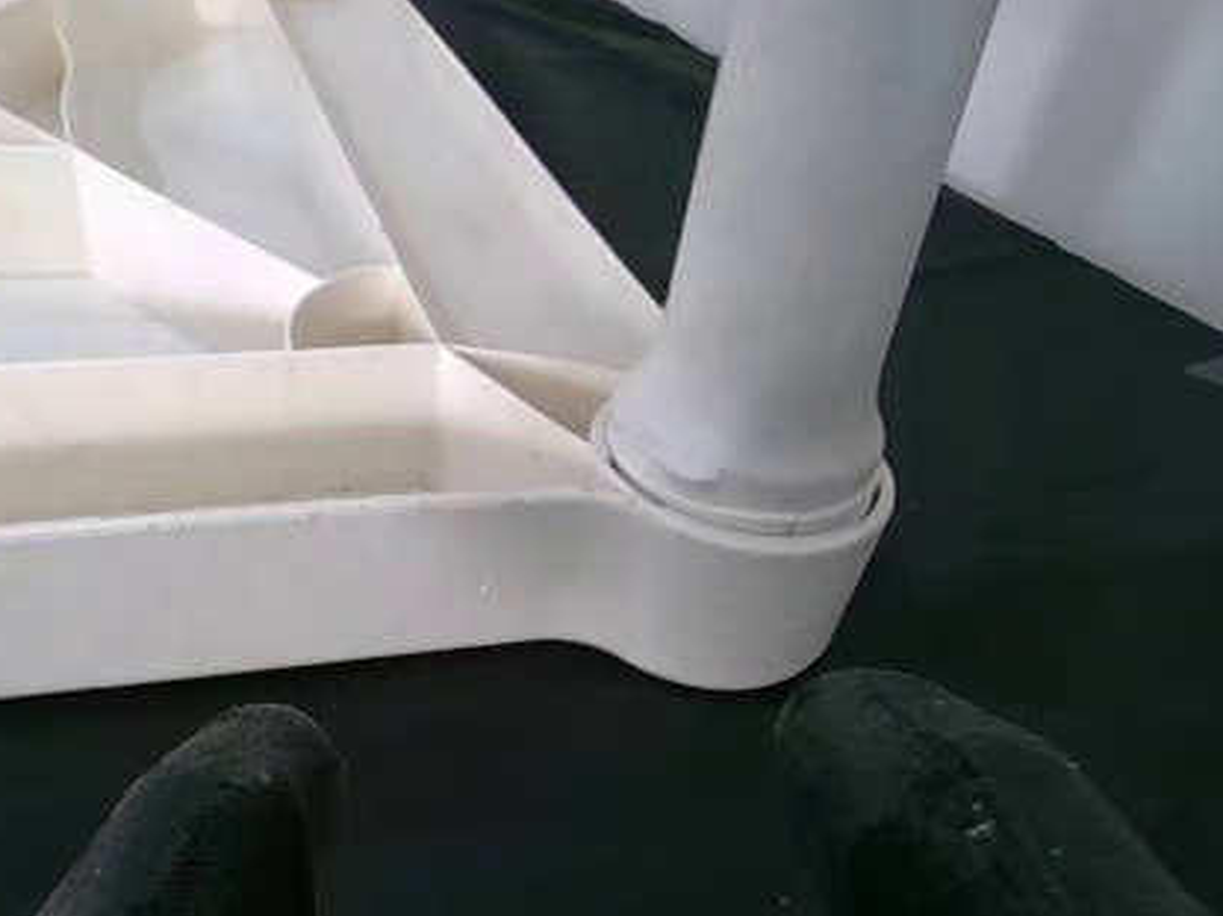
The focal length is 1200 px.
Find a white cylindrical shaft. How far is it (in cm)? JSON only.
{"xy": [744, 425], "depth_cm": 18.7}
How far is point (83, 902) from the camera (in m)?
0.069
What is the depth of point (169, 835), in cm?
7.4
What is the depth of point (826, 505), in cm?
19.6
